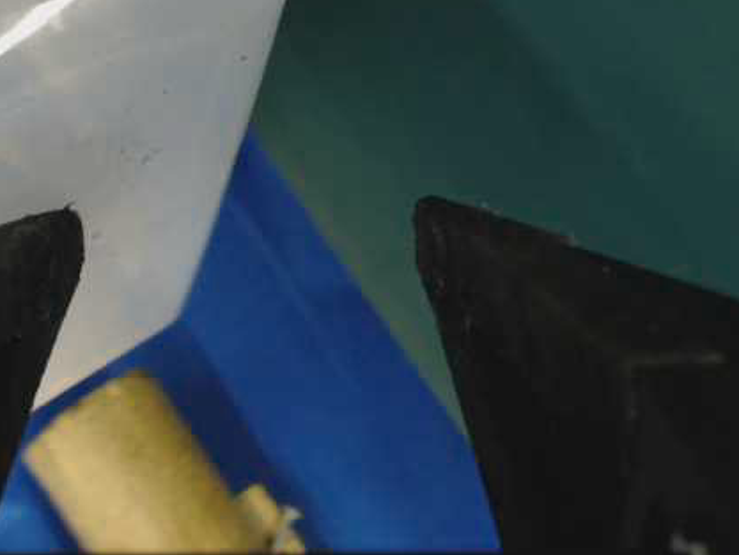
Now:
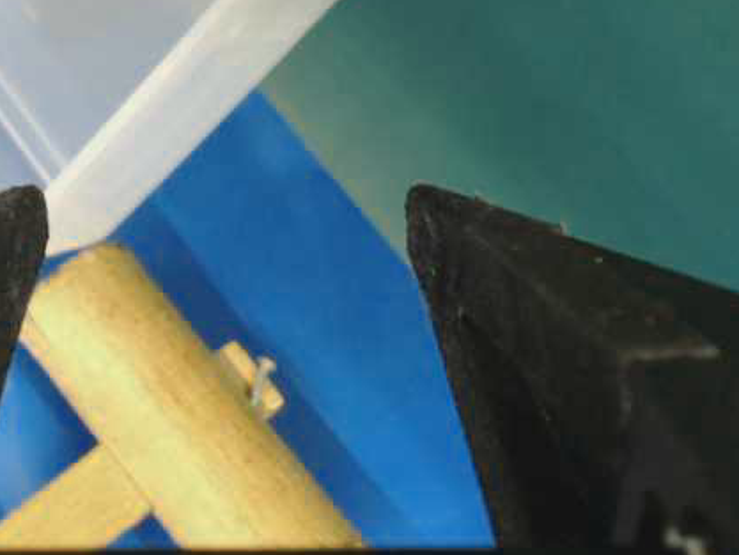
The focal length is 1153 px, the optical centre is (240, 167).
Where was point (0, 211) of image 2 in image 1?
on the gripper
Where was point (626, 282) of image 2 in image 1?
on the gripper
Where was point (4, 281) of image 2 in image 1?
on the gripper
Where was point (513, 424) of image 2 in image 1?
on the gripper
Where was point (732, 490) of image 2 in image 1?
on the gripper
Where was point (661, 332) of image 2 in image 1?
on the gripper
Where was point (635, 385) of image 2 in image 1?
on the gripper
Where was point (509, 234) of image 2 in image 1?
on the gripper
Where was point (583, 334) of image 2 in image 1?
on the gripper
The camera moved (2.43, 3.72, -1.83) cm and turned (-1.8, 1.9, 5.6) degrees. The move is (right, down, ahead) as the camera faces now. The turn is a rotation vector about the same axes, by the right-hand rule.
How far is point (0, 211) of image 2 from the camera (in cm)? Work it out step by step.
Match in image 1: it moves with the camera, so can't triangulate
Depth by eye ~ 13.8 cm
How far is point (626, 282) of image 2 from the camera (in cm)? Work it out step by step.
Match in image 1: it moves with the camera, so can't triangulate
Depth by eye ~ 10.8 cm
